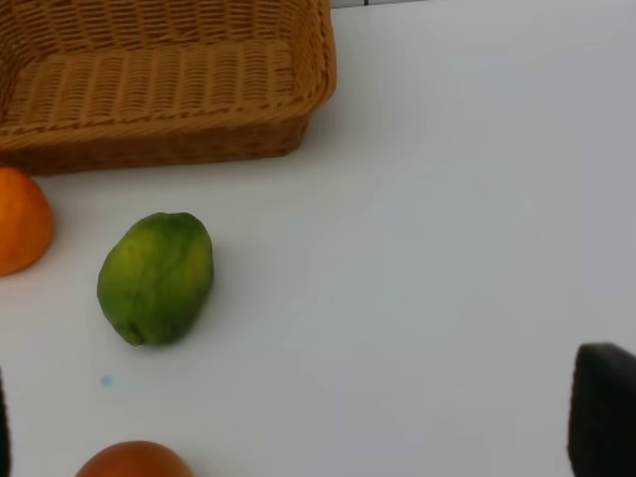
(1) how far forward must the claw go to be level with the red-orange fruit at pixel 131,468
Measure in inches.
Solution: Around 6.9 in.
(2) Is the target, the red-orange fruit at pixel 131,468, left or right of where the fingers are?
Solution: Left.
